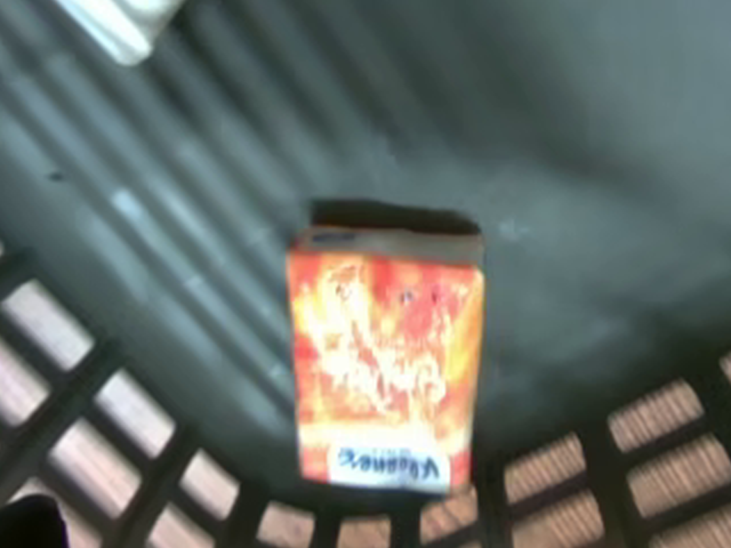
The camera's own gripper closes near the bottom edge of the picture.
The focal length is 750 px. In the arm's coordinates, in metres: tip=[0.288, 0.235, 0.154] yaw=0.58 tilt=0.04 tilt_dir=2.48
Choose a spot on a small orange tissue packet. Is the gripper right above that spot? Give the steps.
Small orange tissue packet: at (387, 286)
Spot straight below the gripper: (448, 230)
Error right in the image ≈ -0.015 m
Error up in the image ≈ -0.008 m
Image right, in the arm's axes = (cos(yaw), sin(yaw)) = (cos(0.58), sin(0.58)) = (0.836, 0.548)
Image up, in the arm's axes = (-sin(yaw), cos(yaw)) = (-0.548, 0.836)
Move = error right · image right + error up · image up = -0.015 · (0.836, 0.548) + (-0.008) · (-0.548, 0.836) = (-0.008, -0.015) m
Target = tip + move = (0.288, 0.235) + (-0.008, -0.015) = (0.280, 0.220) m
Distance to move = √((-0.008)² + (-0.015)²) = 0.017 m
Lined up (within 0.02 m)? 0.017 < 0.02, so yes
